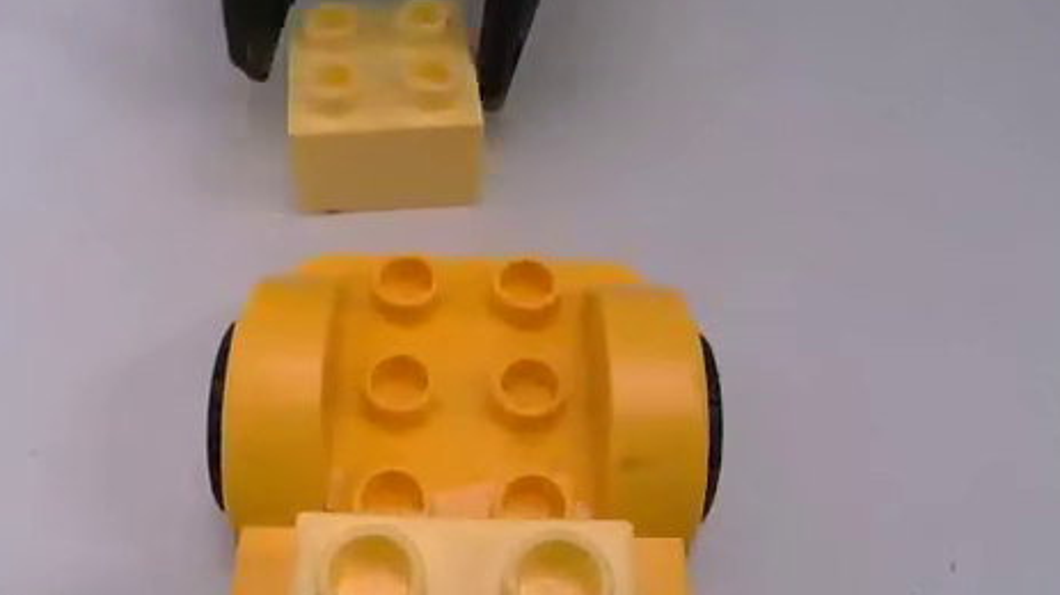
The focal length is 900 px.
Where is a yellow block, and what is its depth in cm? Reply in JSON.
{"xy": [388, 127], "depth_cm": 14.6}
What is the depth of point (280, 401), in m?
0.103
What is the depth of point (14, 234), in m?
0.157
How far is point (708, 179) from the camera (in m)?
0.167
